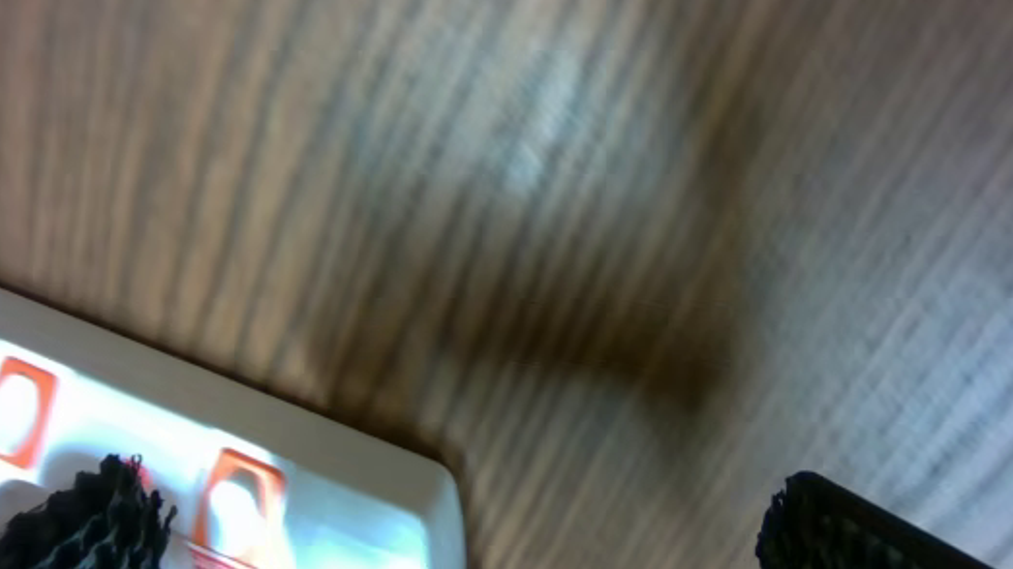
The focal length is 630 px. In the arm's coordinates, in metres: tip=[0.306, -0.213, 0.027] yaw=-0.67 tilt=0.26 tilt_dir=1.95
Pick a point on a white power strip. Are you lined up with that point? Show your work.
White power strip: at (10, 393)
Going straight down, the gripper lands at: (517, 391)
Error right in the image ≈ -0.104 m
Error up in the image ≈ -0.002 m
Image right, in the arm's axes = (cos(yaw), sin(yaw)) = (cos(-0.67), sin(-0.67)) = (0.784, -0.621)
Image up, in the arm's axes = (-sin(yaw), cos(yaw)) = (0.621, 0.784)
Move = error right × image right + error up × image up = -0.104 × (0.784, -0.621) + (-0.002) × (0.621, 0.784) = (-0.083, 0.063) m
Target = tip + move = (0.306, -0.213) + (-0.083, 0.063) = (0.223, -0.150) m
Distance to move = √((-0.083)² + 0.063²) = 0.104 m
Lined up (within 0.02 m)? 0.104 ≥ 0.02, so no
